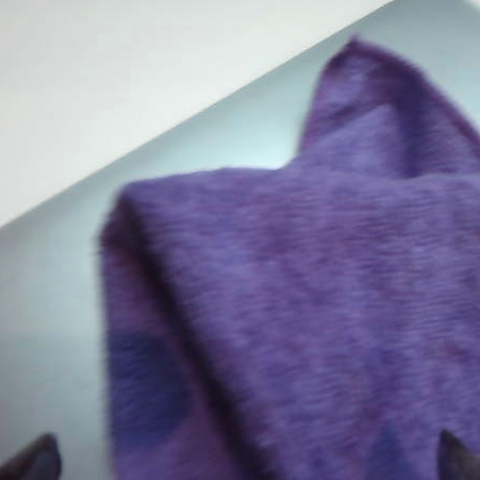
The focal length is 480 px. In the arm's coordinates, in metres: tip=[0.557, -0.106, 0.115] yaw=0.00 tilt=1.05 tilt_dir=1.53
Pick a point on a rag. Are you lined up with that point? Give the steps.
Rag: at (369, 320)
Spot straight below the gripper: (245, 473)
Gap right in the picture: about 0.030 m
Gap up in the picture: about 0.035 m
Picture right, in the arm's axes = (cos(yaw), sin(yaw)) = (cos(0.00), sin(0.00)) = (1.000, 0.000)
Picture up, in the arm's axes = (-sin(yaw), cos(yaw)) = (0.000, 1.000)
Move = gap right * picture right + gap up * picture up = 0.030 * (1.000, 0.000) + 0.035 * (0.000, 1.000) = (0.030, 0.035) m
Goal = tip + move = (0.557, -0.106) + (0.030, 0.035) = (0.587, -0.071) m
Distance to move = sqrt(0.030^2 + 0.035^2) = 0.046 m
Lined up (within 0.02 m)? 0.046 >= 0.02, so no
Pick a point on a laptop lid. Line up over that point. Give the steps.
Laptop lid: at (40, 309)
Spot straight below the gripper: (245, 473)
Gap right in the picture: about -0.066 m
Gap up in the picture: about 0.045 m
Picture right, in the arm's axes = (cos(yaw), sin(yaw)) = (cos(0.00), sin(0.00)) = (1.000, 0.000)
Picture up, in the arm's axes = (-sin(yaw), cos(yaw)) = (0.000, 1.000)
Move = gap right * picture right + gap up * picture up = -0.066 * (1.000, 0.000) + 0.045 * (0.000, 1.000) = (-0.066, 0.045) m
Goal = tip + move = (0.557, -0.106) + (-0.066, 0.045) = (0.491, -0.061) m
Distance to move = sqrt((-0.066)^2 + 0.045^2) = 0.080 m
Lined up already (within 0.02 m)? 0.080 >= 0.02, so no
